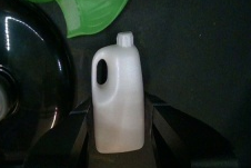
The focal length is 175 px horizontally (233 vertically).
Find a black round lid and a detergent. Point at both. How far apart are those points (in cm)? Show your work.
Black round lid: at (11, 63), depth ≈ 13.5 cm
Detergent: at (119, 97), depth ≈ 12.9 cm
Gap across the image ≈ 8.6 cm
Depth gap = 13.5 - 12.9 = 0.6 cm
Total distance = √(gap across the image² + depth gap²) = √(8.6² + 0.6²) = 8.6 cm
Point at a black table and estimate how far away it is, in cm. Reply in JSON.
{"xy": [206, 41], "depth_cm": 15.0}
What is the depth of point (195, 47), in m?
0.15
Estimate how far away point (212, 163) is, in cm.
7.1
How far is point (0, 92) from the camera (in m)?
0.12
